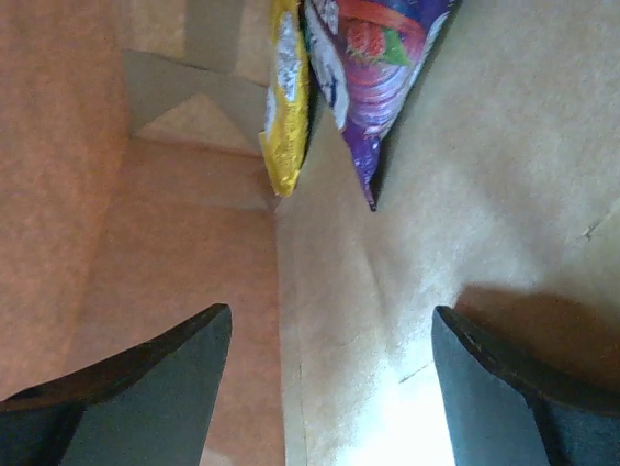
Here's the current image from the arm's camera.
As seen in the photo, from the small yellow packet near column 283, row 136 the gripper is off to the right.
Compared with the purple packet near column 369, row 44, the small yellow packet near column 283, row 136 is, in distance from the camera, farther.
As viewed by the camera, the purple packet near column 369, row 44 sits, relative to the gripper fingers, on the right.
